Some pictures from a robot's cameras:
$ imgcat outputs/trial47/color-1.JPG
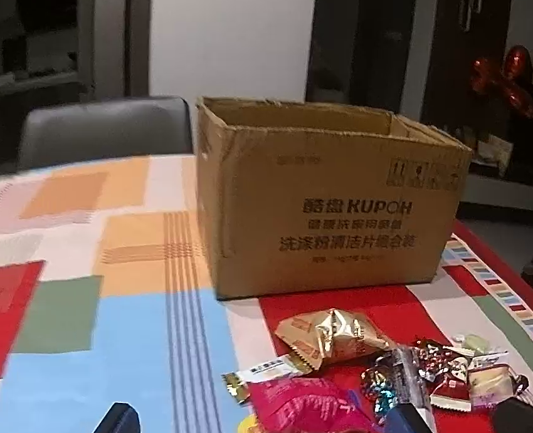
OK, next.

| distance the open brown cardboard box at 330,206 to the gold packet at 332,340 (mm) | 111 |
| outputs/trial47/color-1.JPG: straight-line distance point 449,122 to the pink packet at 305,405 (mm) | 2779 |
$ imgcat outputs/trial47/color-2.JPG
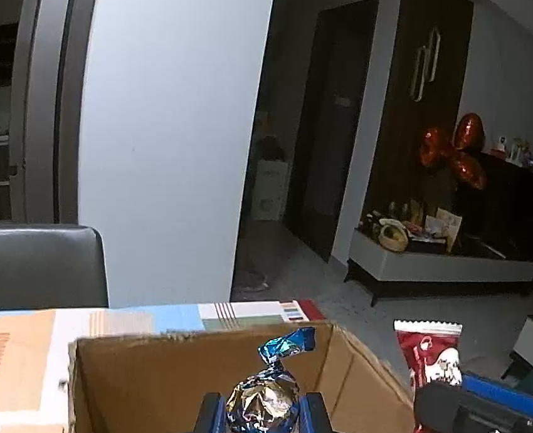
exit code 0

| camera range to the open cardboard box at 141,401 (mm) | 287 |
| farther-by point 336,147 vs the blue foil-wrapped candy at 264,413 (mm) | 2904 |
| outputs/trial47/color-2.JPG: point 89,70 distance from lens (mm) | 1117 |
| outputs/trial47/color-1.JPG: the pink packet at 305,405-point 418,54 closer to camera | pink packet at 305,405 |
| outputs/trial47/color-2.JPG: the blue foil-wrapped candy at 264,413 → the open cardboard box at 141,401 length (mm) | 232 |
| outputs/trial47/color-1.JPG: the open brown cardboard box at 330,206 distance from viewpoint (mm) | 310 |
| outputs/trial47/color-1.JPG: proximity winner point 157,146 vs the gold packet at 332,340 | gold packet at 332,340 |
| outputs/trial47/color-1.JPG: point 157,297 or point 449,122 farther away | point 449,122 |
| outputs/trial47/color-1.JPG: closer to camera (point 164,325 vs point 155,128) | point 164,325 |
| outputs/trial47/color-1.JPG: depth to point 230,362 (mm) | 265 |
